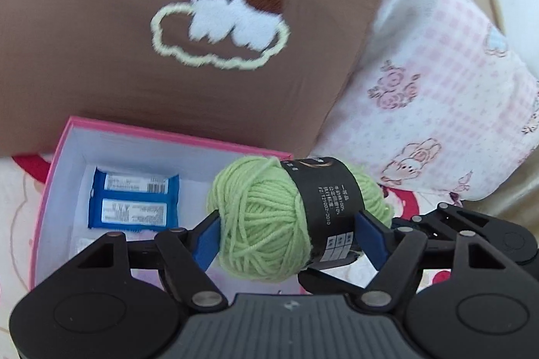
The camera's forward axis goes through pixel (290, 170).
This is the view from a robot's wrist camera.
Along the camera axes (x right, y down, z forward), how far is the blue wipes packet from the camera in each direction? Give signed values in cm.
(-19.8, 7.2, 32.9)
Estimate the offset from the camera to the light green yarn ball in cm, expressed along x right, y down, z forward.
(-1.6, 2.4, 13.9)
